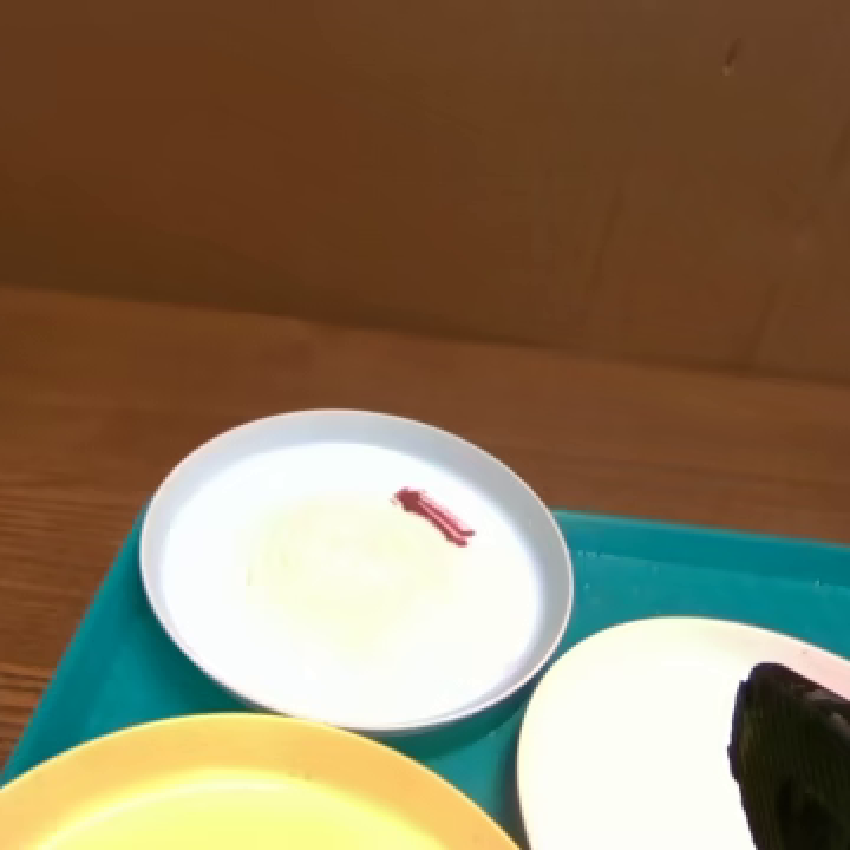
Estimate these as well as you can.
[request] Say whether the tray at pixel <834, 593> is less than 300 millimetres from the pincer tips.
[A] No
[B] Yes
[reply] A
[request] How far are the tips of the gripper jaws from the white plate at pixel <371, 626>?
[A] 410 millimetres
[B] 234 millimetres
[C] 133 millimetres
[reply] B
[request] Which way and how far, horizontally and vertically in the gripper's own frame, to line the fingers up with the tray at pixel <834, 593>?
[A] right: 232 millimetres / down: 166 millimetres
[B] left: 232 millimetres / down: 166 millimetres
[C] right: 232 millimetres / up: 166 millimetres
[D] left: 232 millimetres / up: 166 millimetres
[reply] A
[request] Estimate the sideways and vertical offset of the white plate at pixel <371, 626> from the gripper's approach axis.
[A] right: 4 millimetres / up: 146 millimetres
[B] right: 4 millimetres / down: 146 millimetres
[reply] B
